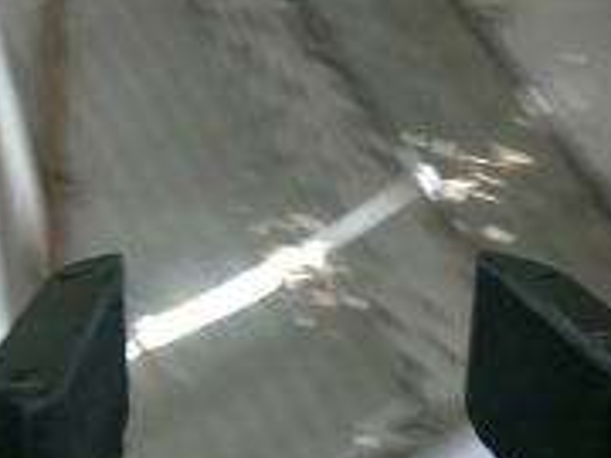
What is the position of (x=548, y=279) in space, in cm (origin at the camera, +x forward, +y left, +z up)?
(9.5, -3.0, -0.6)

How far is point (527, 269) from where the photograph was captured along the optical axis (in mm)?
98

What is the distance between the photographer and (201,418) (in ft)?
0.756

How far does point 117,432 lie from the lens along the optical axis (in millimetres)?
89

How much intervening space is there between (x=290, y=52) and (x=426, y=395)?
5.46 inches

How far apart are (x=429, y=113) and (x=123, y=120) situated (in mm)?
116

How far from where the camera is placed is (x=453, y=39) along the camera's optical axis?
30.9cm

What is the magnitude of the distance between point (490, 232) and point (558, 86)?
0.250ft

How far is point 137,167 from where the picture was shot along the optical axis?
258mm

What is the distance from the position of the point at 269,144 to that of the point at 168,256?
57 millimetres

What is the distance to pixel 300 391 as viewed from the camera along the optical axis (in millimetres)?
241

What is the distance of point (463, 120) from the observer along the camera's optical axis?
29.3 cm

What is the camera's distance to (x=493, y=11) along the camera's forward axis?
1.047 feet

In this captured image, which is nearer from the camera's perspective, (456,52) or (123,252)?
(123,252)

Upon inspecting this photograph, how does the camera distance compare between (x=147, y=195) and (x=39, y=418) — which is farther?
(x=147, y=195)

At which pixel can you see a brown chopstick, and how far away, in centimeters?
[52,69], 26.6 centimeters

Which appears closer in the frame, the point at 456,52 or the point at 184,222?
the point at 184,222

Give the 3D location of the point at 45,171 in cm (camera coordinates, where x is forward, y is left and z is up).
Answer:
(25.0, 9.0, 2.0)
